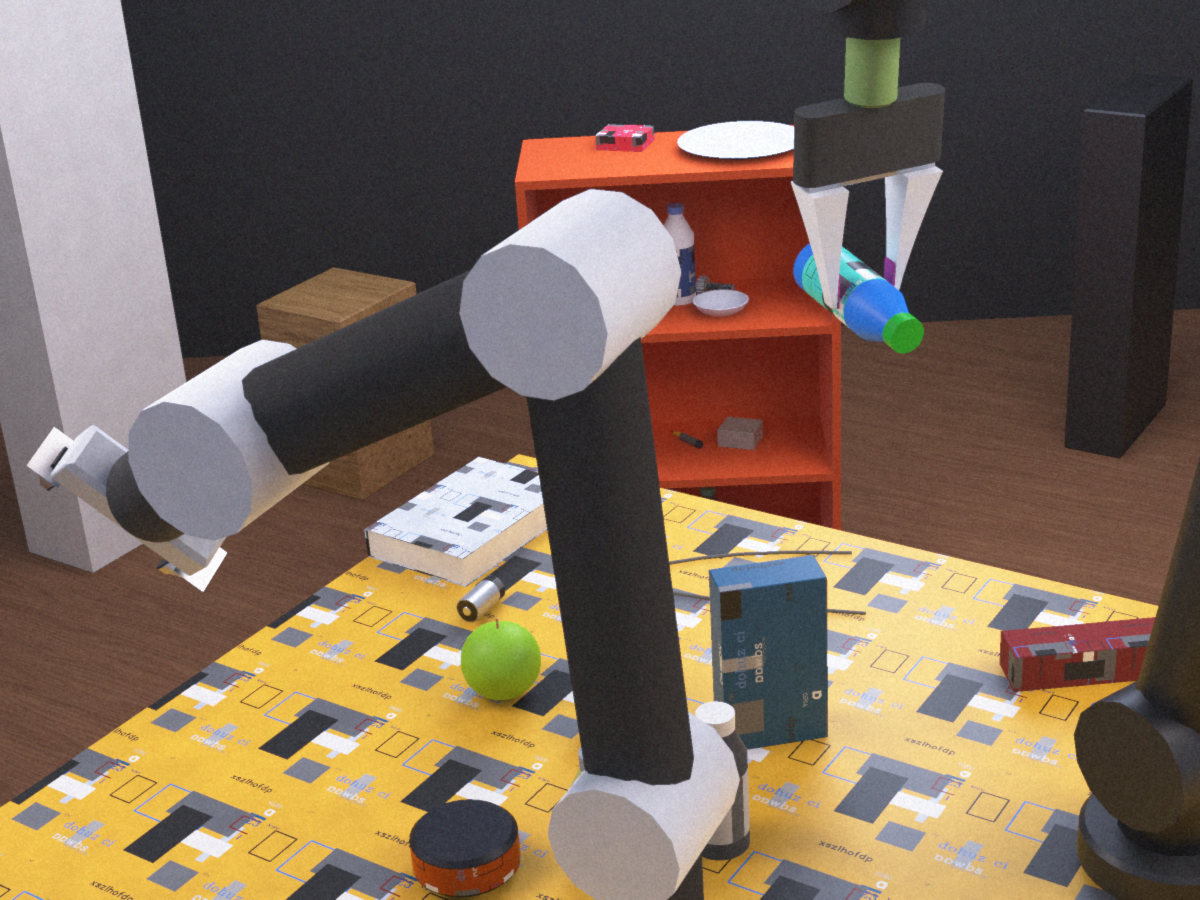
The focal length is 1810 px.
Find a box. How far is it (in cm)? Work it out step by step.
Pixel: (771, 649)
Edges: (712, 655), (827, 650)
Span in pixels = √((827 - 712)² + (655 - 650)²) = 115 px
Real span ≈ 9.7 cm
Depth = focal length · real span / span in pixels = 1810 · 9.7 / 115 = 152.7 cm
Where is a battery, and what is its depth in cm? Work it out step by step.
Pixel: (480, 599)
Edges: (460, 616), (501, 581)
Span in pixels = √((501 - 460)² + (616 - 581)²) = 54 px
Real span ≈ 5.5 cm
Depth = focal length · real span / span in pixels = 1810 · 5.5 / 54 = 184.4 cm
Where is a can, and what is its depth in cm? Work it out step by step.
Pixel: (465, 848)
Edges: (411, 855), (519, 841)
Span in pixels = √((519 - 411)² + (855 - 841)²) = 109 px
Real span ≈ 8.3 cm
Depth = focal length · real span / span in pixels = 1810 · 8.3 / 109 = 137.8 cm
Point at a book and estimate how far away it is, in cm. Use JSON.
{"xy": [462, 523], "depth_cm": 187.2}
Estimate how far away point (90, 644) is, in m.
3.504
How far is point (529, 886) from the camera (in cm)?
139.5
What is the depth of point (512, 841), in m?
1.395
